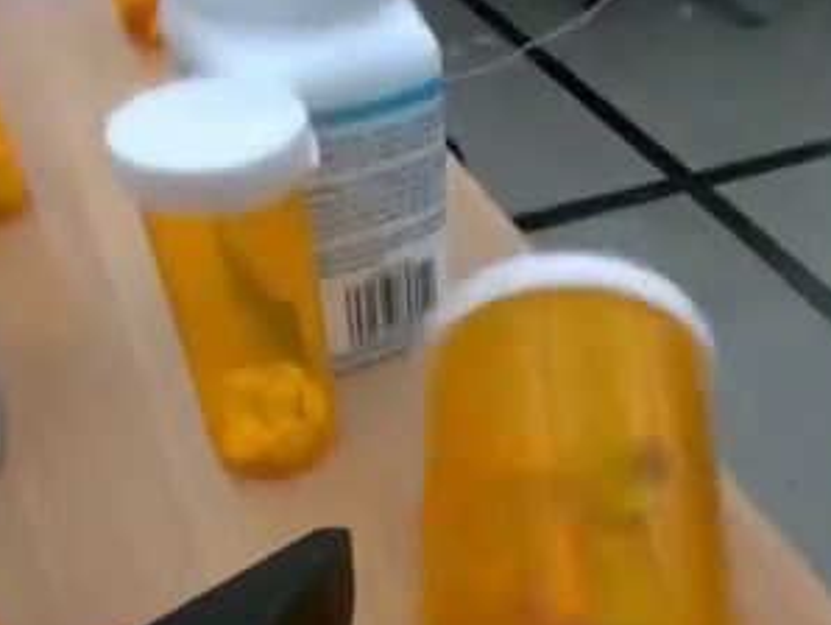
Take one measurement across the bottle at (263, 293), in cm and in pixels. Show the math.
Real span ~ 6.3 cm
Opposite edges: (189, 83), (321, 454)
Span in pixels = sqrt((321 - 189)**2 + (454 - 83)**2) = 394 px
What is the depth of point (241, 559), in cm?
14.3
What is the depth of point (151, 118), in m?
0.119
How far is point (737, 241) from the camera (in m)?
1.914
